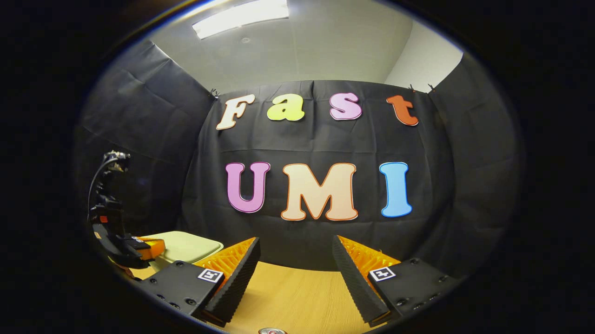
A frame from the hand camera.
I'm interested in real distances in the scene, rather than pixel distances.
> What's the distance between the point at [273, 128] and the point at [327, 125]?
Around 12.7 inches.
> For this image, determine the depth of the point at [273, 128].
Around 33.2 inches.
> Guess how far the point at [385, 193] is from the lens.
Around 25.2 inches.
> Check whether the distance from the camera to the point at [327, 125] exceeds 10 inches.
Yes.
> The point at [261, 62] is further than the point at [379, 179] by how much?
Around 38.2 inches.
